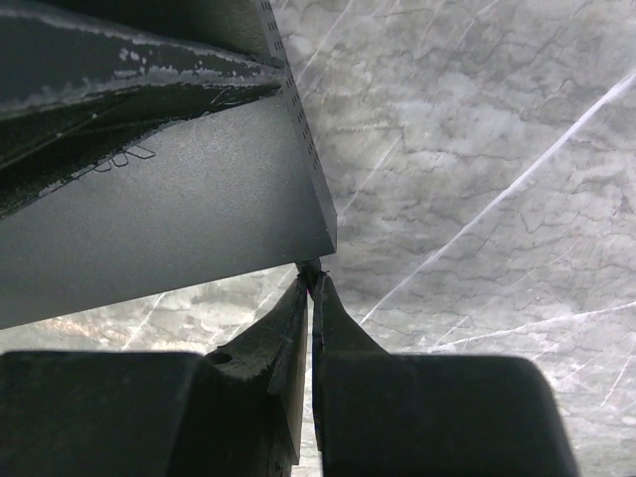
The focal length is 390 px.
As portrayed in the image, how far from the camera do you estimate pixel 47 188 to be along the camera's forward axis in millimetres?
85

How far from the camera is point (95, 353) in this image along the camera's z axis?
3.4 centimetres

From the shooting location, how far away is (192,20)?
0.091 meters

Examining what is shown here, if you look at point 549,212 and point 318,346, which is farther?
point 549,212

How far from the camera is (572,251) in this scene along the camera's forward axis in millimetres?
148

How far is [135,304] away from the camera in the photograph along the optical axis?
169mm

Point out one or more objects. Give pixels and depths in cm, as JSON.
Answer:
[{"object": "black box", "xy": [179, 219], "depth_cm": 12.2}, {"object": "plug", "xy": [309, 266], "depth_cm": 13.8}]

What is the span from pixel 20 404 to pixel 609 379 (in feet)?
0.737

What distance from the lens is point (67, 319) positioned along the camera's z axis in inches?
6.87

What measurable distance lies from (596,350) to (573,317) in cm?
2.5

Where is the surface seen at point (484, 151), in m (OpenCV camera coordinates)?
(0.053, -0.028, 0.130)

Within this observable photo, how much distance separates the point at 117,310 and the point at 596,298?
0.203m

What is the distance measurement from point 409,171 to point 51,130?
0.336ft

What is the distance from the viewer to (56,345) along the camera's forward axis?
0.600 ft

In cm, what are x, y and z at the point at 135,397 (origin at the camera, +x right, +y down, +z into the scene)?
(-1.6, 1.3, 3.2)

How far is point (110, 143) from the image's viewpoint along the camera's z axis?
0.283 feet

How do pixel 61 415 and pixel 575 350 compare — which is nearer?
pixel 61 415

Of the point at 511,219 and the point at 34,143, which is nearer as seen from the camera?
the point at 34,143
